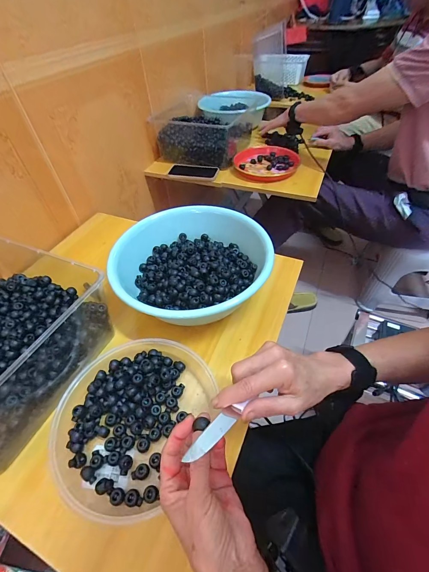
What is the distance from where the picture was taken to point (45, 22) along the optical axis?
1.886 feet

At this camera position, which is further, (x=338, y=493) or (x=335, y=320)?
(x=335, y=320)

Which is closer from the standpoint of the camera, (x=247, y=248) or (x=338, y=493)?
(x=338, y=493)

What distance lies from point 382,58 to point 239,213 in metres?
1.399

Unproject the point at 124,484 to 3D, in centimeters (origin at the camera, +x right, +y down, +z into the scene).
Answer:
(-11.6, 25.6, 35.1)

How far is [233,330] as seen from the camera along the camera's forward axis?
1.615 feet

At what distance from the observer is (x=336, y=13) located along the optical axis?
1.474 metres

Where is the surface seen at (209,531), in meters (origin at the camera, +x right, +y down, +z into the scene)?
(-0.004, 0.195, 0.216)

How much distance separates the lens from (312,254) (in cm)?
129.5

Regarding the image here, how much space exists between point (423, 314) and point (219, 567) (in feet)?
3.750

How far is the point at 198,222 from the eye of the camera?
62.0 cm

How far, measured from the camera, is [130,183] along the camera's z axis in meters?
0.894

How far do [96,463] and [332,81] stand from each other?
72.07 inches

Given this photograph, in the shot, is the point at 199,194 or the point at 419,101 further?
the point at 199,194

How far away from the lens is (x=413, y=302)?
3.307 ft

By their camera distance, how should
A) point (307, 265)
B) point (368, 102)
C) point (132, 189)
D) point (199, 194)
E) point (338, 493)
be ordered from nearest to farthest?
point (338, 493) → point (368, 102) → point (132, 189) → point (199, 194) → point (307, 265)

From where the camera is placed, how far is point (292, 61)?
1511 mm

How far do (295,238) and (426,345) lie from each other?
1.112 m

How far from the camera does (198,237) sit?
2.079 feet

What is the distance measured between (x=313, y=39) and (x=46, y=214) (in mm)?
1928

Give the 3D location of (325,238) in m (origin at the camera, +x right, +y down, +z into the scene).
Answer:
(0.586, -0.253, 1.441)

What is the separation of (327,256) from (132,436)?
1164mm

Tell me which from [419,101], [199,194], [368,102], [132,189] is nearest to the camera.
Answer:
[419,101]
